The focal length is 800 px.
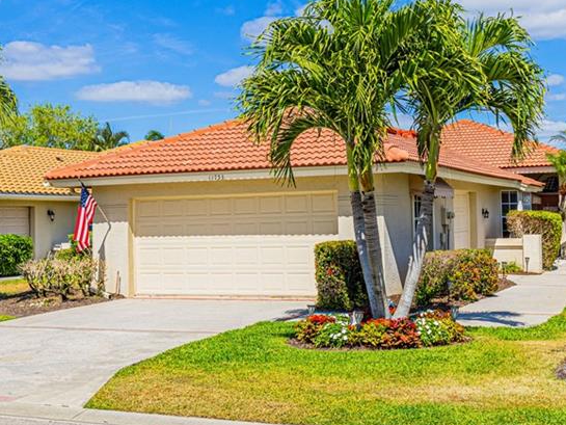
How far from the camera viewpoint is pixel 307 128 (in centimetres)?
1138

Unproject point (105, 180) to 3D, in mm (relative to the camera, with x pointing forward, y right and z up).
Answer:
(17666, -3934, 716)

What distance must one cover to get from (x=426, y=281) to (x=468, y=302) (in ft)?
3.19

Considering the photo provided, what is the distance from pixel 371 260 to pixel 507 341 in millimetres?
2153

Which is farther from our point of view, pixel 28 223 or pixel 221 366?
pixel 28 223

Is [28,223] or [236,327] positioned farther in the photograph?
[28,223]

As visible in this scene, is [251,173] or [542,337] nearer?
[542,337]

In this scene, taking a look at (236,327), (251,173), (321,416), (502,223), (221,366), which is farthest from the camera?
(502,223)

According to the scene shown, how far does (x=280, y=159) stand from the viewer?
12059 mm

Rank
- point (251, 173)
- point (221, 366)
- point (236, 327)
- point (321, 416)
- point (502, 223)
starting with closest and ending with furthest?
1. point (321, 416)
2. point (221, 366)
3. point (236, 327)
4. point (251, 173)
5. point (502, 223)

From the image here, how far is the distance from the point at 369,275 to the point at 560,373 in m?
3.24

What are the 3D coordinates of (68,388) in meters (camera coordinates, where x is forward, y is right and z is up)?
(8.86, -2.37, -1.93)

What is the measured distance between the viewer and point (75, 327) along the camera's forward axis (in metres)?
13.6

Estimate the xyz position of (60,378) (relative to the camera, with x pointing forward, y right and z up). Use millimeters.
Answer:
(9387, -2596, -1938)

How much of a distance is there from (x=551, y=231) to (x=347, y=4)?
51.4ft

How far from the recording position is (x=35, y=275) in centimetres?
1721

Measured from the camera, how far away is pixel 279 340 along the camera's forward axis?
1132cm

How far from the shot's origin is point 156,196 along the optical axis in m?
17.7

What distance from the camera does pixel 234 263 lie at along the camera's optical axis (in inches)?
679

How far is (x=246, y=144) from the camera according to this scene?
58.4ft

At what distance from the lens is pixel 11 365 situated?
1032 centimetres

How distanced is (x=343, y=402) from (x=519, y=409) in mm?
1618

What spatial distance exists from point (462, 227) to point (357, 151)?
474 inches
